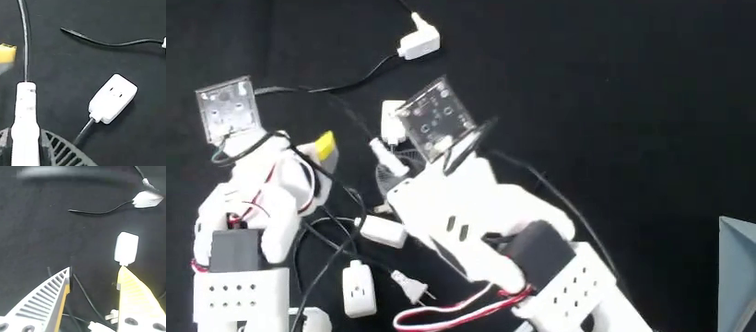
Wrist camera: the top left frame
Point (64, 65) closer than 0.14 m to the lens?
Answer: No.
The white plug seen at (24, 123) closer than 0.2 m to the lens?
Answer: Yes.
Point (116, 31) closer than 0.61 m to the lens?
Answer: Yes.
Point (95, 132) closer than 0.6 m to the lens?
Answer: Yes.
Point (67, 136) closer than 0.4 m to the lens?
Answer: Yes.
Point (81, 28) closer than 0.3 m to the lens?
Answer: No.
